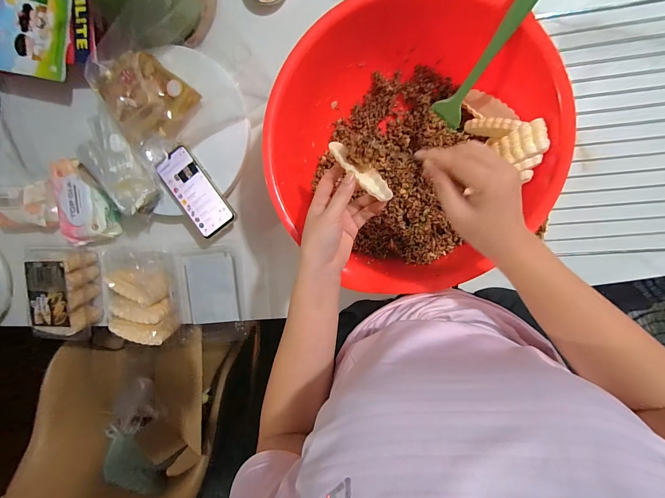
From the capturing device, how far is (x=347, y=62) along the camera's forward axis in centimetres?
49.3

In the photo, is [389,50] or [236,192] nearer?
[389,50]

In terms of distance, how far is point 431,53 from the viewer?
0.503 metres

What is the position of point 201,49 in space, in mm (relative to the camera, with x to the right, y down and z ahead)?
(-250, -380, 601)

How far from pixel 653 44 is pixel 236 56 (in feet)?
2.384

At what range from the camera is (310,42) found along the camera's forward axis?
1.410 feet

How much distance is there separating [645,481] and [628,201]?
25.12 inches

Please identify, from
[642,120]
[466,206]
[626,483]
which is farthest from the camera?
[642,120]

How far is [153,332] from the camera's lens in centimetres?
59.3

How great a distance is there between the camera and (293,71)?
0.439 m

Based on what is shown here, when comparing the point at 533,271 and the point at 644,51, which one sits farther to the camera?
the point at 644,51

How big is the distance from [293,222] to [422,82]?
0.321m

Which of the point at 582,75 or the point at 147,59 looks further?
the point at 582,75

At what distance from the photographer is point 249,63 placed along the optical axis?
1.972 ft

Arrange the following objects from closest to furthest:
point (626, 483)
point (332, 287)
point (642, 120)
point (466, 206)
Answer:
point (626, 483) < point (466, 206) < point (332, 287) < point (642, 120)

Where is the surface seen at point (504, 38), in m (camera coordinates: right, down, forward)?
(0.218, -0.267, 0.400)

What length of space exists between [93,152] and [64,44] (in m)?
0.211

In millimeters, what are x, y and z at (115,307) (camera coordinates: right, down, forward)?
(-419, 113, 609)

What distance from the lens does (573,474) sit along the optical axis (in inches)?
6.76

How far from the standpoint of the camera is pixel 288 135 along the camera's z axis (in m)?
0.482

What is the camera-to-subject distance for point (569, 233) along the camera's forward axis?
2.276ft

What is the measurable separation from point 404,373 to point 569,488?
0.109m

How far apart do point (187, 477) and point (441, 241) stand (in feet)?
2.718
